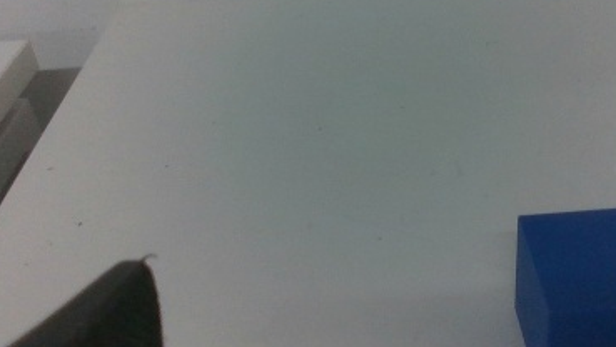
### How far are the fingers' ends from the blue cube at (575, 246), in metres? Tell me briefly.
About 0.175 m from the blue cube at (575, 246).

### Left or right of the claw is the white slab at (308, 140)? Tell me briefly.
Confirmed: left.

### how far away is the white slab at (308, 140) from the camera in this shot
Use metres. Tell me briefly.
About 0.443 m from the camera.

